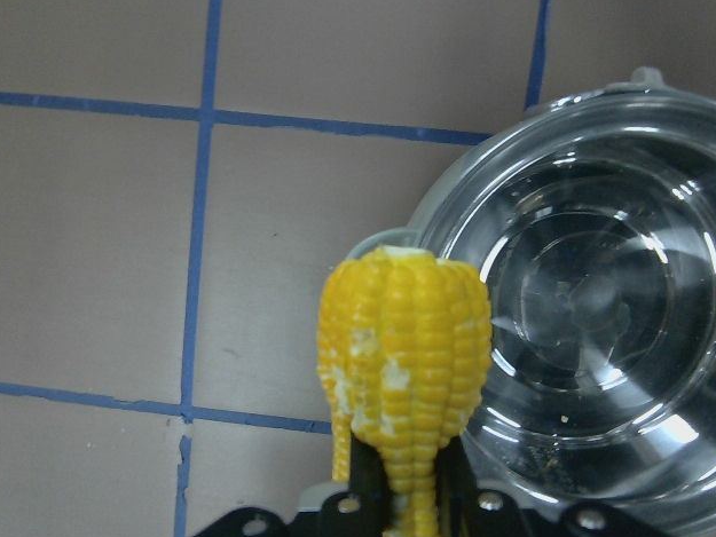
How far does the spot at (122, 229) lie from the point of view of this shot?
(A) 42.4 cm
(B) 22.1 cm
(A) 42.4 cm
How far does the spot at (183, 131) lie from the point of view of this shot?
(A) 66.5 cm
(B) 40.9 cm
(B) 40.9 cm
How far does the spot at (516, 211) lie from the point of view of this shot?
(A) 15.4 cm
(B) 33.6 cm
(B) 33.6 cm
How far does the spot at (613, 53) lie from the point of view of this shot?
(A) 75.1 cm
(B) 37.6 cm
(B) 37.6 cm
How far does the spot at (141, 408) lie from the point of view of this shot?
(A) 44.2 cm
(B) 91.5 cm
(A) 44.2 cm
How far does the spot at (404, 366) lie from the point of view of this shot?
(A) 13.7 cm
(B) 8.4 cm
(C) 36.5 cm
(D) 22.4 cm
(A) 13.7 cm
